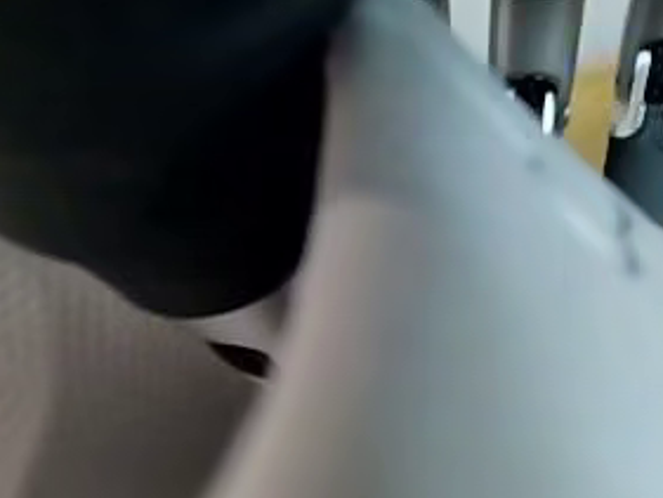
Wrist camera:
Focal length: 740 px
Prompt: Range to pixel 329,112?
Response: 7 centimeters

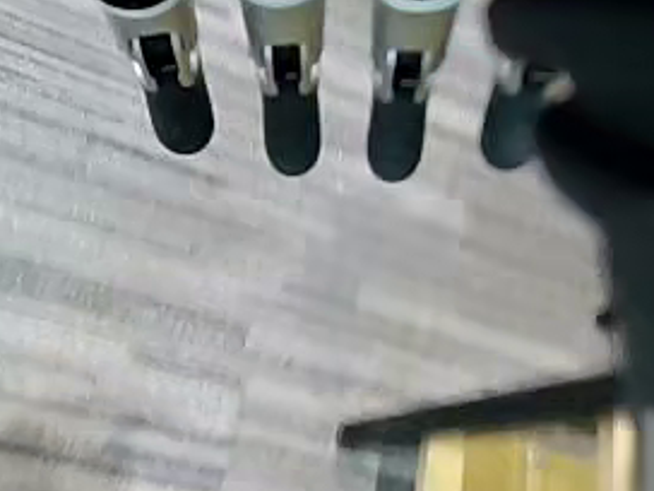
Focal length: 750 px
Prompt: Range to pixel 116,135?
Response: 63 centimeters

